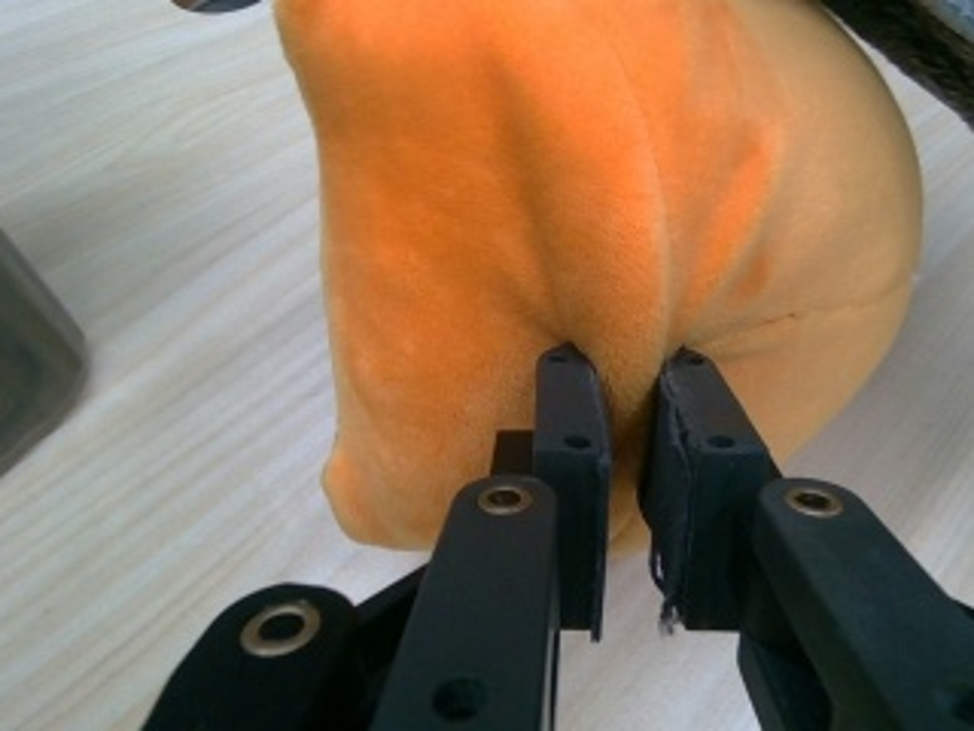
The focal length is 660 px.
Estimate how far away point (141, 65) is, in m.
0.278
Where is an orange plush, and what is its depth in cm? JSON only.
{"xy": [619, 172], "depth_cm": 8.1}
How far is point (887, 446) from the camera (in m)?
0.196
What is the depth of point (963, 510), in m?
0.185
